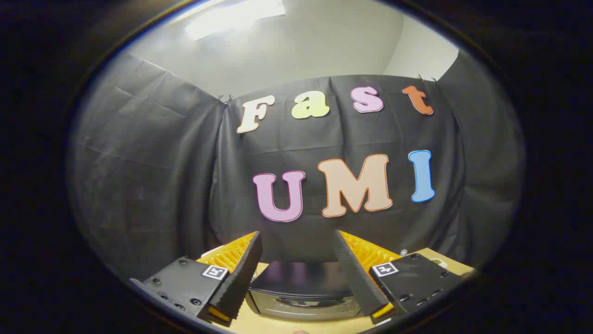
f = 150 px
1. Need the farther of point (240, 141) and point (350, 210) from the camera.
Point (240, 141)
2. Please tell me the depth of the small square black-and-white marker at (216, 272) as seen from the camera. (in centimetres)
~5.8cm
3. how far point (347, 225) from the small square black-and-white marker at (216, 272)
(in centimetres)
~73.1cm
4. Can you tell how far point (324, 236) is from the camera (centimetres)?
~70.0cm
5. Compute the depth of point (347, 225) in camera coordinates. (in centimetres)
~69.0cm
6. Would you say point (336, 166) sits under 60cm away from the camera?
No
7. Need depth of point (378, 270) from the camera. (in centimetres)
~6.0cm
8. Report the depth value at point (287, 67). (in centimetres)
~104.5cm
